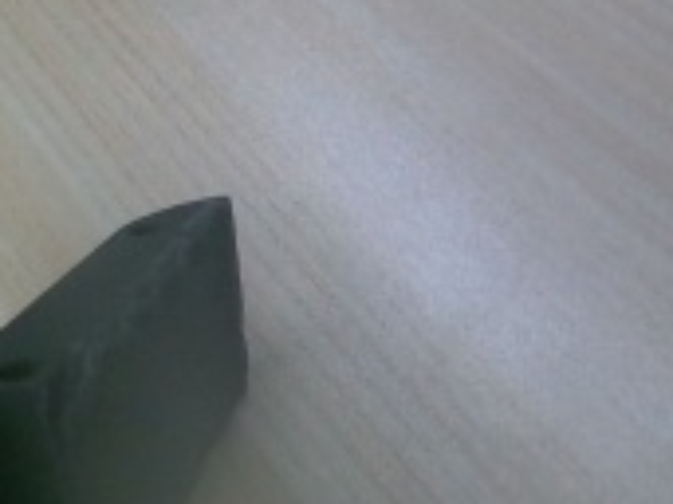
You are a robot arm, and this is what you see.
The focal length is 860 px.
Of the spot at (214,135) and the spot at (190,399), the one nearer the lens is the spot at (190,399).
The estimated depth of the spot at (419,238) from the camera is 11.1 centimetres.
The segment joining the spot at (604,324) and the spot at (419,238) has a length of 2.6 centimetres.
Measured in 3D, the distance from the spot at (312,45) to the spot at (163,301) is 6.3 centimetres.
From where the picture was taken, the spot at (324,167) is about 11.8 centimetres away.
From the camera's viewpoint, the farther of the spot at (163,301) and the spot at (312,45) is the spot at (312,45).
